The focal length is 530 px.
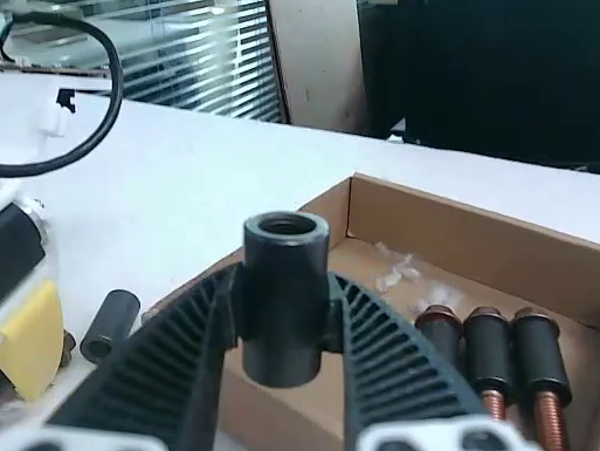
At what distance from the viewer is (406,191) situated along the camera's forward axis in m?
0.29

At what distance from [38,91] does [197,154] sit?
0.26 m

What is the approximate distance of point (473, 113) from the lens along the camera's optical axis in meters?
0.71

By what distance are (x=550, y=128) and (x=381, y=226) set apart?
45.3 centimetres

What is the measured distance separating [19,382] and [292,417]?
0.11 meters

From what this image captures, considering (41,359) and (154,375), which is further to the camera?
(41,359)

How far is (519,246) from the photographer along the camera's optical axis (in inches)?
10.26

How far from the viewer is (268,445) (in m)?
0.19

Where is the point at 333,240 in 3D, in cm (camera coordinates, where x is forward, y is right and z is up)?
(31.8, 2.1, -0.9)

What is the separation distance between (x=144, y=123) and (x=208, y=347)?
51.1 centimetres

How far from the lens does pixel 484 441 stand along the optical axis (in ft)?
0.25

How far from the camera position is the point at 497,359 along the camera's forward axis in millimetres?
211

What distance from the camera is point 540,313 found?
0.753 feet

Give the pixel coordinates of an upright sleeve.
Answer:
(287, 240)

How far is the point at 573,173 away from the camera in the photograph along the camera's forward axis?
41.5 centimetres

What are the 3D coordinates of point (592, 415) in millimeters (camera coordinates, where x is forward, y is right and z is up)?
(208, 114, -74)

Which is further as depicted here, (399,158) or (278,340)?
(399,158)

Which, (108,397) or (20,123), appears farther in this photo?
(20,123)
